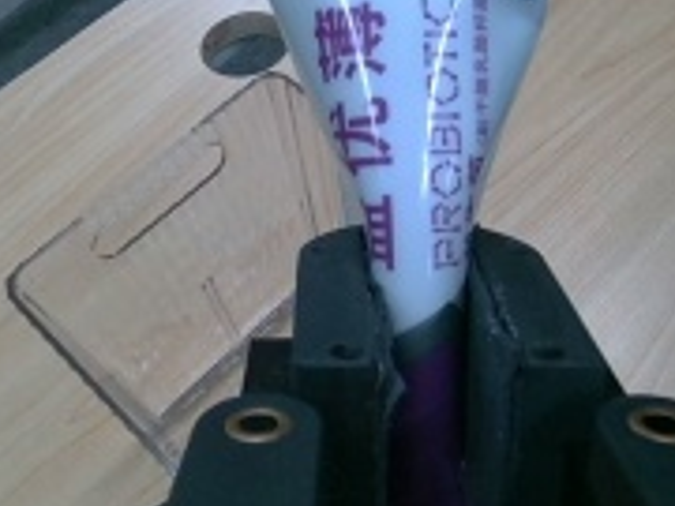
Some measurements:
Now find how far the toothpaste tube at (406, 28) is from point (631, 421). Use a full sentence.
Answer:
As the crow flies, point (631, 421) to the toothpaste tube at (406, 28) is 4.5 cm.
How much extra distance from the camera does point (88, 61) have compared with point (320, 440)? Use a full sentence.
Answer:
The depth offset of point (88, 61) relative to point (320, 440) is 38.0 cm.
Compute the depth of the toothpaste tube at (406, 28) in camera coordinates. Use a full sentence.
Answer:
The camera's distance to the toothpaste tube at (406, 28) comes out to 8.6 cm.
How far does point (69, 387) sit from point (1, 223)? Use a full sentence.
Answer:
As the crow flies, point (1, 223) to point (69, 387) is 10.2 cm.
